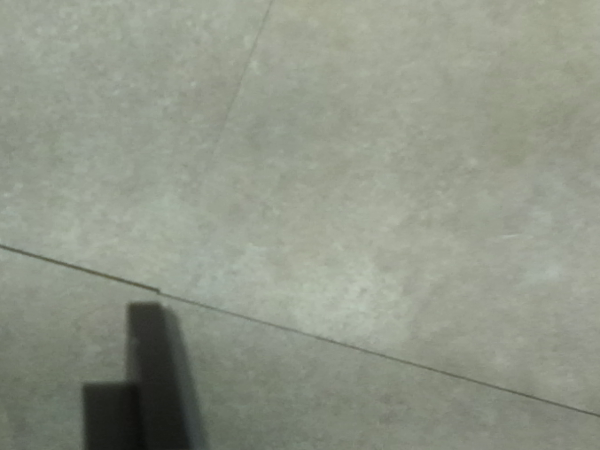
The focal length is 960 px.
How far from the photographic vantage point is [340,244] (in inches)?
11.24

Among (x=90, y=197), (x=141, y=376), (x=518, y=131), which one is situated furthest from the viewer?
(x=518, y=131)

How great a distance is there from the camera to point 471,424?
32.1 centimetres

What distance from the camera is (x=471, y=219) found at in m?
0.29

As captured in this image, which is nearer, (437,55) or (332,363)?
(437,55)

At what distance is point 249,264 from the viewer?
0.921ft

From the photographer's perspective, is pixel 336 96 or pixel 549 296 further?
pixel 549 296

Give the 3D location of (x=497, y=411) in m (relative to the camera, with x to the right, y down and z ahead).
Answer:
(0.062, 0.060, 0.322)

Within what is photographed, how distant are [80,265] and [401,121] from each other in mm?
97

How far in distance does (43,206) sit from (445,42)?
0.12m

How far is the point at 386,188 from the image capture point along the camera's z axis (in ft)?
0.93

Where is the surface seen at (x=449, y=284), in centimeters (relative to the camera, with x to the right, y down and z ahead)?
(4.3, 1.8, 29.9)

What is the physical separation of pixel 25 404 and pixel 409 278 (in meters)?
0.12

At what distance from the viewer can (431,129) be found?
279mm

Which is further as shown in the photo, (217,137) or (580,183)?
(580,183)

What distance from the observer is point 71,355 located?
0.28m

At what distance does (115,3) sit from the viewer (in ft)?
0.80

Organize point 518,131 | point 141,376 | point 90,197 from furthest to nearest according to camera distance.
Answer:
point 518,131 → point 90,197 → point 141,376

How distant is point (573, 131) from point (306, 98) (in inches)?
3.03

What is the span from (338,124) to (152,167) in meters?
0.05

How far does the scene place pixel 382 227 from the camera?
0.940 feet

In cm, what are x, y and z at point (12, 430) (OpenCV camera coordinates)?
(-8.8, 6.3, 28.1)

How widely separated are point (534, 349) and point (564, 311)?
15mm
